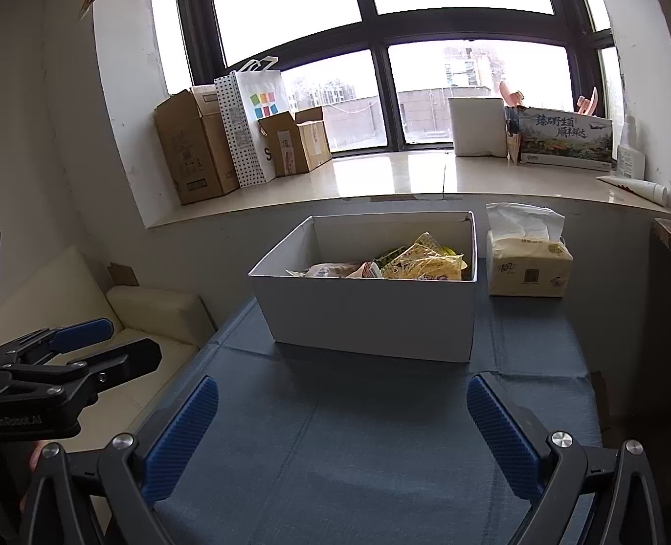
The additional distance from the camera to pixel [591, 320], beyond the yellow bag at [430, 262], is 11.5 cm.
The depth of the tissue pack at [528, 264] is 38.1 cm.
The range from the camera to pixel [364, 119] is 101.9 cm.
Pixel [320, 142] is at a depth of 99.5 cm.
Going straight from pixel [445, 531] to the yellow bag at [430, 262] covers 31.0 cm.
From where the picture was taken, pixel [278, 424] is about 31.6 cm away.
